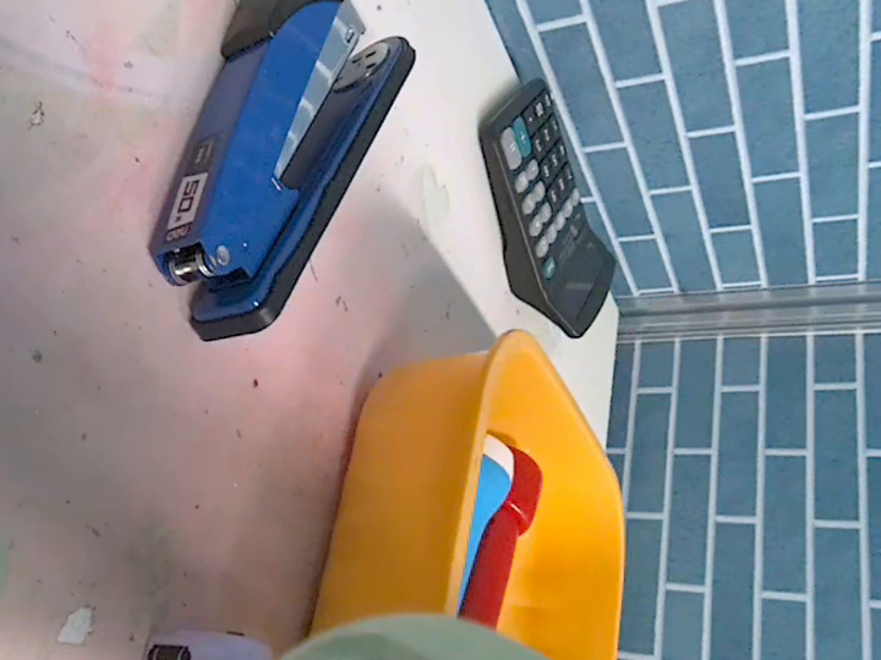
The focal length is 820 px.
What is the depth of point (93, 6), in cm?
24.6
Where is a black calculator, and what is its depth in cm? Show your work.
Location: (556, 258)
Edge pixels: (498, 106), (585, 332)
Size in the image = sqrt((585 - 498)**2 + (332 - 106)**2) = 242 px
True size ~ 14.8 cm
Distance = focal length * true size / size in the image = 820 * 14.8 / 242 = 50.1 cm
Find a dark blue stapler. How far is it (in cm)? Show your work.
Location: (304, 89)
Edge pixels: (204, 105), (350, 181)
Size in the image = sqrt((350 - 204)**2 + (181 - 105)**2) = 165 px
True size ~ 5.4 cm
Distance = focal length * true size / size in the image = 820 * 5.4 / 165 = 26.8 cm
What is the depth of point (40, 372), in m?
0.228
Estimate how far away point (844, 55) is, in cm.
52.4
